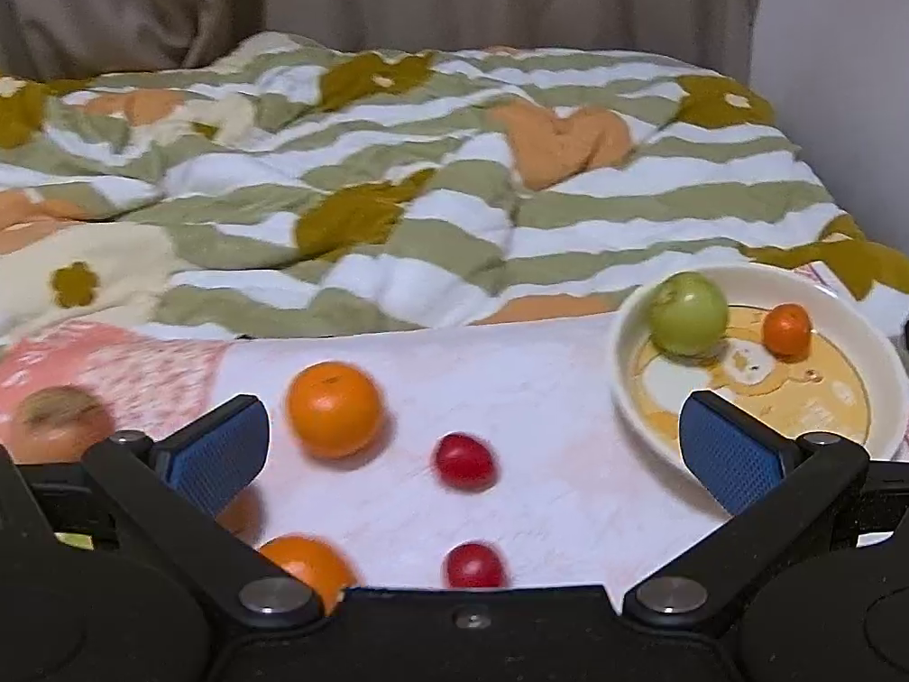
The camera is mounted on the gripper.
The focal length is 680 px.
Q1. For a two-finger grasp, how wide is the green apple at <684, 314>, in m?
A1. 0.052

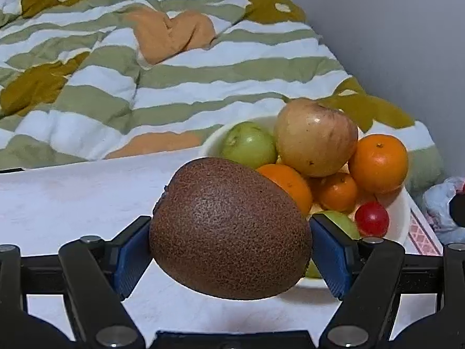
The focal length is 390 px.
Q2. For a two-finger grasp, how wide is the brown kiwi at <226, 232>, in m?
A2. 0.059

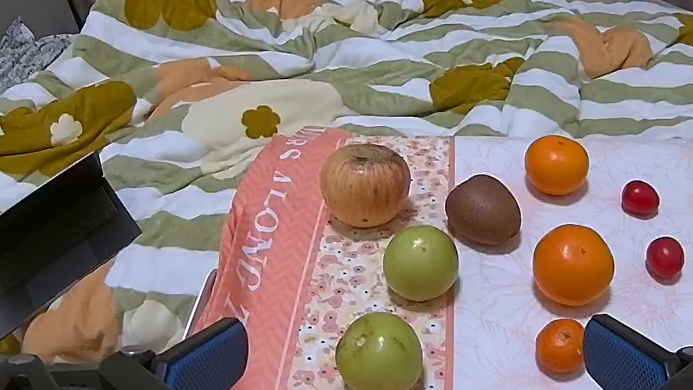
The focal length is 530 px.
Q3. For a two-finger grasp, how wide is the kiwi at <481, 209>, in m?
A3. 0.058

